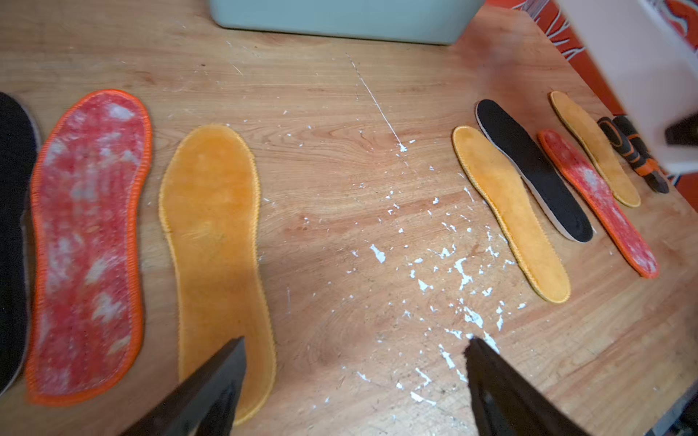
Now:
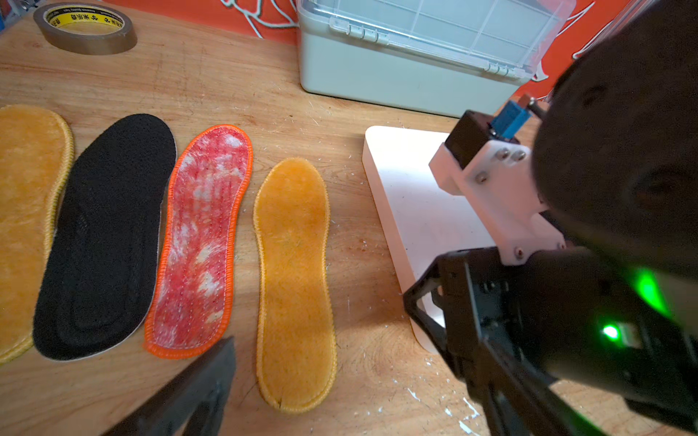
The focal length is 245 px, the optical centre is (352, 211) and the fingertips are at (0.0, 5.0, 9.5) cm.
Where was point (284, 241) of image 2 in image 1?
[202, 237]
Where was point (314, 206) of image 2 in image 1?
[238, 187]
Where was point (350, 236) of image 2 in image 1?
[288, 214]
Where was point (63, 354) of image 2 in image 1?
out of view
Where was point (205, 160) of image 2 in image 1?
[83, 145]
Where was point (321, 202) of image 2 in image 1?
[246, 180]
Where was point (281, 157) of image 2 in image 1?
[194, 124]
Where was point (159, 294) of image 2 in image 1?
[39, 333]
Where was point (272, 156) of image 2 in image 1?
[180, 125]
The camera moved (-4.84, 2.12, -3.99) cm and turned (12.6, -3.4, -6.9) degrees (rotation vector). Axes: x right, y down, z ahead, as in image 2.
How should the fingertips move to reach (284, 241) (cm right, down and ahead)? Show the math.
In image 1: (202, 237)
Lens distortion: small
With the camera's turn undone = (202, 237) rotated by (-12.6, 3.4, 6.9) degrees = (211, 274)
Parallax in x = 211 - 284 = -73 px
Pixels from centre = 211 - 352 = -141 px
Depth = (focal length * move right - pixels from centre * move ahead) / parallax = (245 * (-4.84) - (-141) * (-3.99)) / (-73) = (-1185.8 - 562.59) / (-73) = -1748.39 / (-73) = 24.0 cm
Right of the camera = (x - centre x) * depth / focal length = (284 - 352) * 24.0 / 245 = -6.7 cm
Down from the camera = (y - centre y) * depth / focal length = (241 - 211) * 24.0 / 245 = 2.9 cm
From the fingertips = (right, down, depth) - fingertips = (-6.7, 2.9, 24.0) - (0.0, 5.0, 9.5) = (-6.7, -2.1, 14.5) cm
Between the fingers? no
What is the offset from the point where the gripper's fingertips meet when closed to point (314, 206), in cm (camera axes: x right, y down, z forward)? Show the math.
In image 1: (238, 187)
Lens distortion: small
With the camera's turn undone = (238, 187) rotated by (-12.6, 3.4, 6.9) degrees = (256, 229)
Parallax in x = 256 - 314 = -58 px
Pixels from centre = 256 - 352 = -96 px
Depth = (focal length * move right - pixels from centre * move ahead) / parallax = (245 * (-4.84) - (-96) * (-3.99)) / (-58) = (-1185.8 - 383.04) / (-58) = -1568.84 / (-58) = 27.0 cm
Right of the camera = (x - centre x) * depth / focal length = (314 - 352) * 27.0 / 245 = -4.2 cm
Down from the camera = (y - centre y) * depth / focal length = (206 - 211) * 27.0 / 245 = -0.6 cm
From the fingertips = (right, down, depth) - fingertips = (-4.2, -0.6, 27.0) - (0.0, 5.0, 9.5) = (-4.2, -5.6, 17.5) cm
Between the fingers? no
